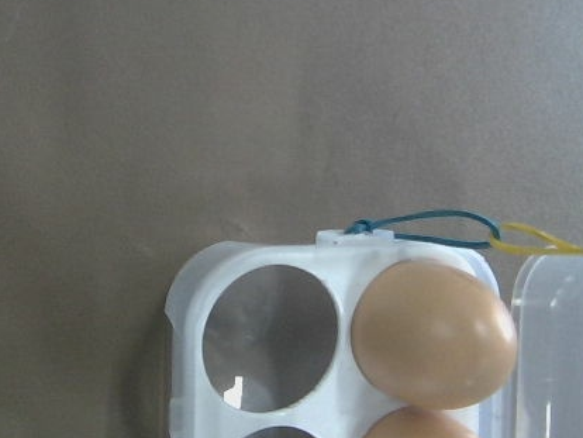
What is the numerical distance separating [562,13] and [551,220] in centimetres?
8.2

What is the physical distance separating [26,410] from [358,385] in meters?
0.10

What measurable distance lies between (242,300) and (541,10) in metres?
0.16

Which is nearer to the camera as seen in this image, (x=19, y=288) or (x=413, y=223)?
(x=19, y=288)

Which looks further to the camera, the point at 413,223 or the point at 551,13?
the point at 551,13

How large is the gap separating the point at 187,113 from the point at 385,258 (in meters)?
0.07

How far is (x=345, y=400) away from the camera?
195 millimetres

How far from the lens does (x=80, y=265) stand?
0.629 ft

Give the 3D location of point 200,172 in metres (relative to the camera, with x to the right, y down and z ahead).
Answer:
(-0.029, -0.015, 0.205)

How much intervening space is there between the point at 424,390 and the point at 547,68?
0.472 ft

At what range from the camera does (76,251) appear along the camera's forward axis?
0.627 feet

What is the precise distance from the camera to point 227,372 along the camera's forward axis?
0.691 ft

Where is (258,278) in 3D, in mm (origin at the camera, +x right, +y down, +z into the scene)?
(-11, 19, 213)

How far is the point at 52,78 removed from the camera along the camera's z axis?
18.5cm

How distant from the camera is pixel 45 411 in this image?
19.1 cm

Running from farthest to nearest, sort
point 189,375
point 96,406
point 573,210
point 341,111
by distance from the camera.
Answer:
point 573,210 > point 341,111 > point 96,406 > point 189,375

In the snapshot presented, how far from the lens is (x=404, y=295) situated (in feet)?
0.61

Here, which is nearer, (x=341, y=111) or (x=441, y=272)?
(x=441, y=272)

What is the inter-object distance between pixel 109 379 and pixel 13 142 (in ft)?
0.25

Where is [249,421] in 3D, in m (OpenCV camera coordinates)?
(-0.012, 0.056, 0.183)

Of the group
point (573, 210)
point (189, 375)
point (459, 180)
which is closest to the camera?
point (189, 375)

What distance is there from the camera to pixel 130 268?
19.8 centimetres

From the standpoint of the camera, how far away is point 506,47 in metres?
0.25
